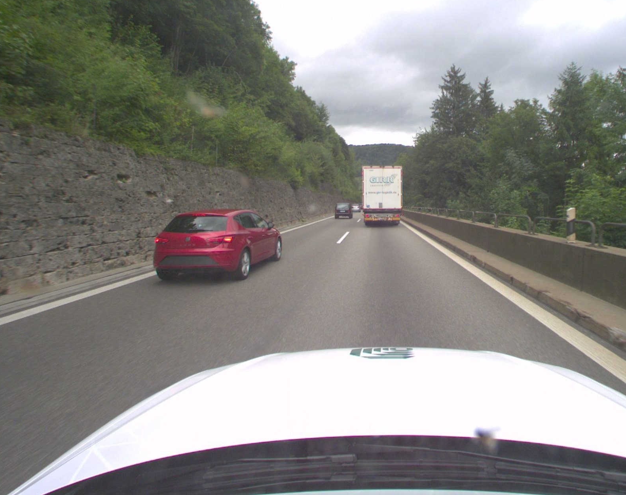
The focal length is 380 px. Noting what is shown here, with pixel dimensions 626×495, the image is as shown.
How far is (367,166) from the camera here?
76.5 feet

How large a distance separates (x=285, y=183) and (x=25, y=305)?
23692 mm

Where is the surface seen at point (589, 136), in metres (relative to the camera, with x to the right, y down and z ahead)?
(17.65, -6.83, 21.36)

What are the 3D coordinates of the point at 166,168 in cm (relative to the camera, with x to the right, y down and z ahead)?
(-454, -254, 1305)

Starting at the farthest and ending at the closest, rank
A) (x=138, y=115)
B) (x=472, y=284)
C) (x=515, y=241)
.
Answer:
(x=138, y=115) → (x=515, y=241) → (x=472, y=284)

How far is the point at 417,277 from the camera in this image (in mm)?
7651

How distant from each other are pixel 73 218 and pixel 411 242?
10499 mm

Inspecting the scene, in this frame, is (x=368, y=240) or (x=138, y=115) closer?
(x=138, y=115)

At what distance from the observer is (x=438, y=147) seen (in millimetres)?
45938

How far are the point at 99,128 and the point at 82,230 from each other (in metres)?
3.32

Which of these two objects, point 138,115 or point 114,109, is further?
point 138,115

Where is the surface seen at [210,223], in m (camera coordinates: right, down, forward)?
(-1.70, -0.44, 7.04)

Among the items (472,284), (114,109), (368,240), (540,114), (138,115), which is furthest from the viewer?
(540,114)

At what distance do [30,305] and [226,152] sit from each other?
13623 millimetres

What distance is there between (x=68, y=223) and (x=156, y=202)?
3.45 metres

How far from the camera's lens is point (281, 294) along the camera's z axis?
6784mm

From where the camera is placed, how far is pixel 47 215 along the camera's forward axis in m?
8.42

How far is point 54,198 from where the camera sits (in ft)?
28.4

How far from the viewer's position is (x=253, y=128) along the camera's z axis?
21.4 meters

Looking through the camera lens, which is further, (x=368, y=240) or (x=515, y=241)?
(x=368, y=240)

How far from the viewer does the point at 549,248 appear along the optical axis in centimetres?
669

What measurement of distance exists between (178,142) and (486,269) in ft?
39.1

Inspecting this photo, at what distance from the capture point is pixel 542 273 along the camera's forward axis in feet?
22.7
